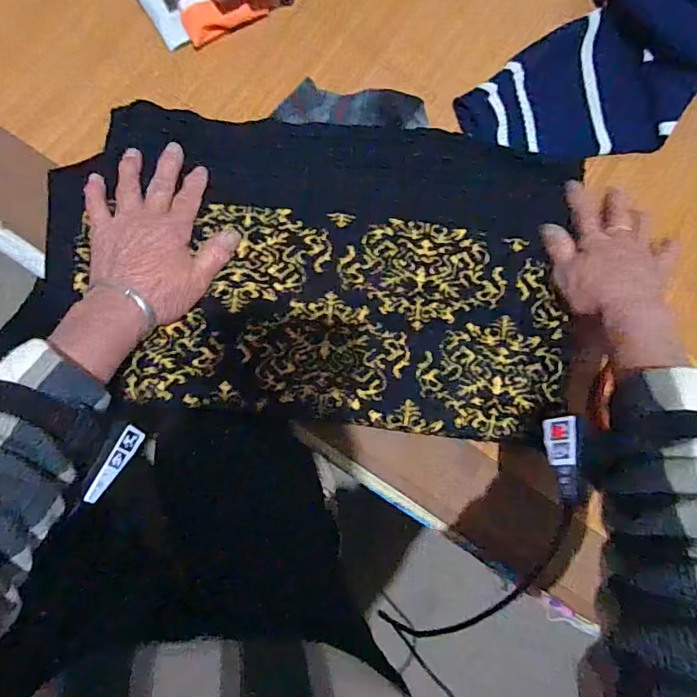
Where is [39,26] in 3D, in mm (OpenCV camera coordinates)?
(-289, -301, 434)

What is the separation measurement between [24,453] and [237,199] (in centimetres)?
27.2

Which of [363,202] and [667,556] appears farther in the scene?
[363,202]

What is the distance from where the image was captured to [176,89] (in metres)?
0.451

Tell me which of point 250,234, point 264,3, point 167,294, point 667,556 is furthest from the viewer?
point 264,3

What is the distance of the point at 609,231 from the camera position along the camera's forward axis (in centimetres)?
46.1

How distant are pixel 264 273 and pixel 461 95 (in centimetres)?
27.8

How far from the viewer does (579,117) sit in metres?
0.509

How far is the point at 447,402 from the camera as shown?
422 millimetres

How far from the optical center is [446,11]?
50.2 cm

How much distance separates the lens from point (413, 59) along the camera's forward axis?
0.490 m

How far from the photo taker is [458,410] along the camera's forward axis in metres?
0.423

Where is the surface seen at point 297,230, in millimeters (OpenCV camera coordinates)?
(-47, -106, 427)

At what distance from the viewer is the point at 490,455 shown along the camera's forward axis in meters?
0.449

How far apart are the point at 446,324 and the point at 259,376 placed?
0.176 metres

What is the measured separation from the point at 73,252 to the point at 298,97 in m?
0.251

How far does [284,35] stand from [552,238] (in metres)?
0.328

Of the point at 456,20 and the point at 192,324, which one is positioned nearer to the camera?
the point at 192,324

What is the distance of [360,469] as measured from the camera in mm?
431

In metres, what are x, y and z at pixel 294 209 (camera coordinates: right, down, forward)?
(-0.050, -0.126, 0.431)

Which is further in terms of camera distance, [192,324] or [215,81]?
[215,81]

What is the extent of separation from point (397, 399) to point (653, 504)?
0.191 meters

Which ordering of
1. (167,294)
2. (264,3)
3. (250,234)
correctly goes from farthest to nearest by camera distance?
(264,3) → (250,234) → (167,294)
